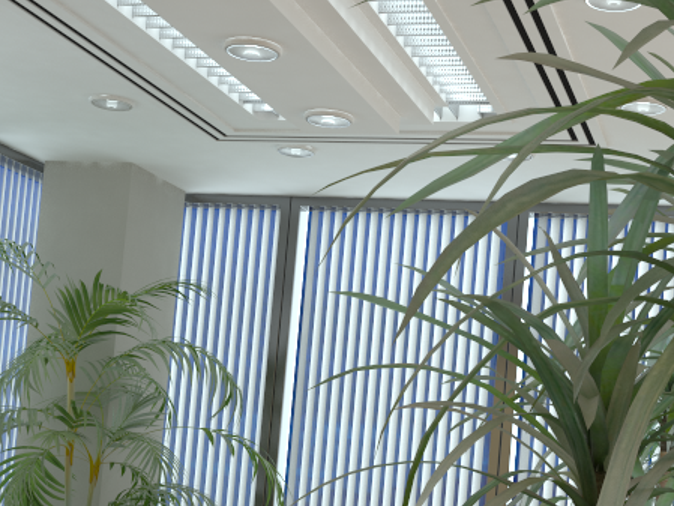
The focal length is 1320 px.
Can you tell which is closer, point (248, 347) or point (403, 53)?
point (403, 53)

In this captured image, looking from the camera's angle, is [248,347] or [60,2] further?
[248,347]

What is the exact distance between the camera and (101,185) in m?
8.26

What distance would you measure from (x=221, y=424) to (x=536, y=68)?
13.3ft

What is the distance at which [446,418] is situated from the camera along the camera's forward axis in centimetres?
830

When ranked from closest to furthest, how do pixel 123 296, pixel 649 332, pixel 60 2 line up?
pixel 649 332, pixel 60 2, pixel 123 296

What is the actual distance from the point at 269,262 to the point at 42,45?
3180 millimetres

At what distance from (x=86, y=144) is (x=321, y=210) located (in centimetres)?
172

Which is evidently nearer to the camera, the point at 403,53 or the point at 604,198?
the point at 604,198

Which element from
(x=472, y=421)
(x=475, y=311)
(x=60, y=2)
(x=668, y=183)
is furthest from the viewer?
(x=472, y=421)

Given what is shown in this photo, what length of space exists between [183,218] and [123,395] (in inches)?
59.7

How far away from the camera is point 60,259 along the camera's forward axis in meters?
8.26

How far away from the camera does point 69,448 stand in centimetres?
691

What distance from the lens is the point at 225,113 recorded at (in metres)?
6.87

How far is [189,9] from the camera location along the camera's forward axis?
15.7 ft

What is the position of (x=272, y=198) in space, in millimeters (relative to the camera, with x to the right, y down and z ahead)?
(-424, -348, 8835)

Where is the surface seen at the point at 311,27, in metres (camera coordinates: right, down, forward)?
(-0.09, -0.83, 5.03)

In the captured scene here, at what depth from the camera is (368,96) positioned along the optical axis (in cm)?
575

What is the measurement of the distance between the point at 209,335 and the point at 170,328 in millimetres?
284

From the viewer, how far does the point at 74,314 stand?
7405 mm

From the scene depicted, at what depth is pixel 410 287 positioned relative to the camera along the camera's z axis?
8.60 meters

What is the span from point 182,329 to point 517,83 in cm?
385

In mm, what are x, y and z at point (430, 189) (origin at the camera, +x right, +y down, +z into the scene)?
(100, -66, 1426)
